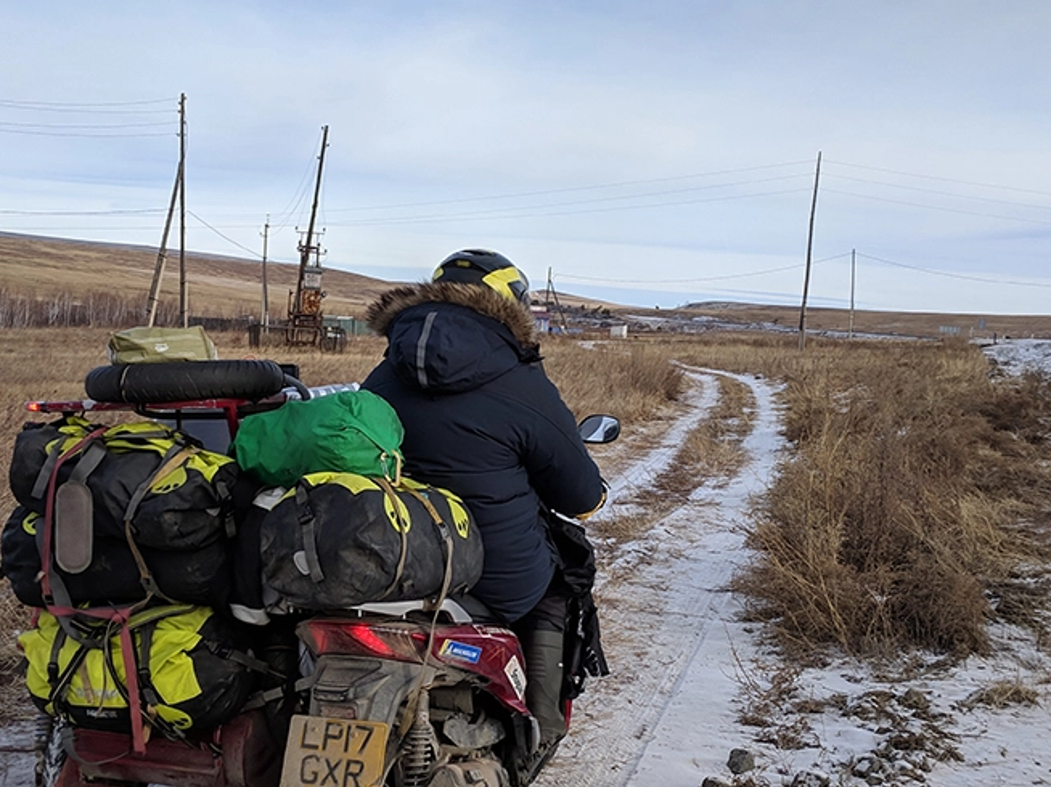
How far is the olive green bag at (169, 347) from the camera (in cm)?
328.3
